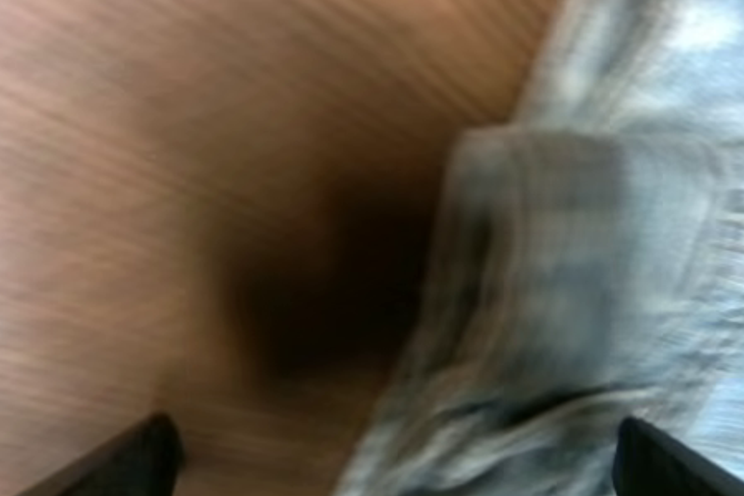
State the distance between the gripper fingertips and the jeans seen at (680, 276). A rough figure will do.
~75mm.
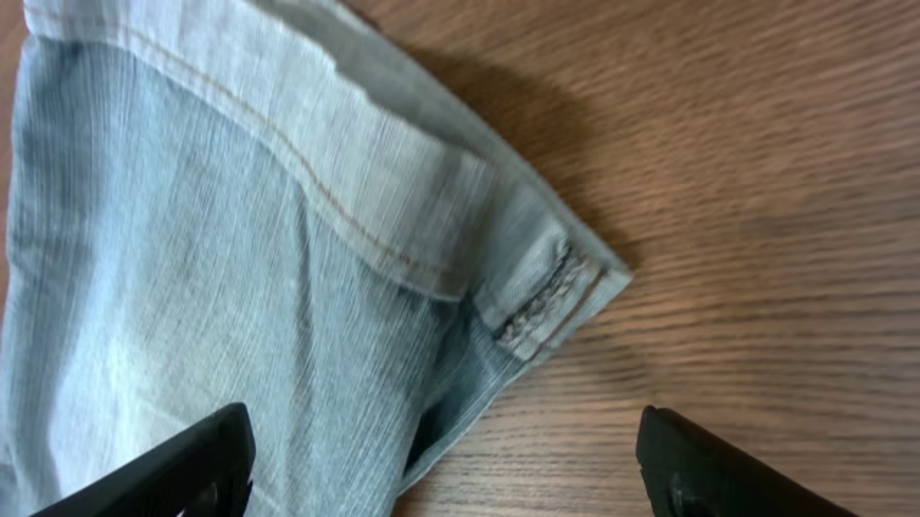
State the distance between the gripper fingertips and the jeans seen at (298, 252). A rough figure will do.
~88mm.
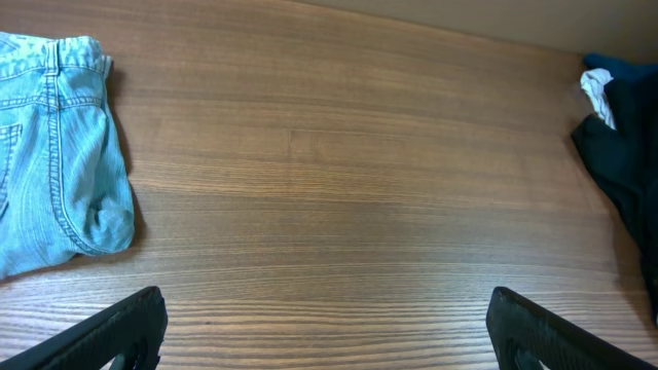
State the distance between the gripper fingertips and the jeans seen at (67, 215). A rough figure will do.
~299mm.
